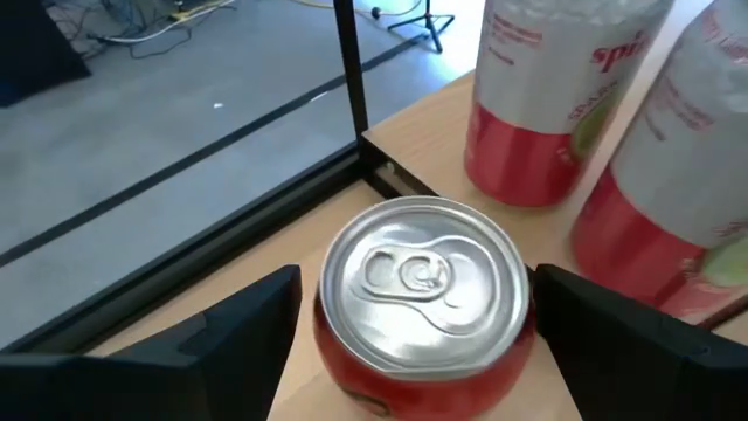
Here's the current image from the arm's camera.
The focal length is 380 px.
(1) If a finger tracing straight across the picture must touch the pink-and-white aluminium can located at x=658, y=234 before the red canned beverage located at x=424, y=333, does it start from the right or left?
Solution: right
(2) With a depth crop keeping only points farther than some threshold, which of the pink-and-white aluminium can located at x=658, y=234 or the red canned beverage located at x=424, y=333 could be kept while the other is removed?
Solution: the pink-and-white aluminium can
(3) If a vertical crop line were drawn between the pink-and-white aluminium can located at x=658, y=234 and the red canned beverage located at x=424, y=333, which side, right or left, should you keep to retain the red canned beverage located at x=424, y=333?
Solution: left
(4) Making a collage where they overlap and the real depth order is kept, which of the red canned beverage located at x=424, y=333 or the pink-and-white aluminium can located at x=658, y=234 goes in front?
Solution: the red canned beverage
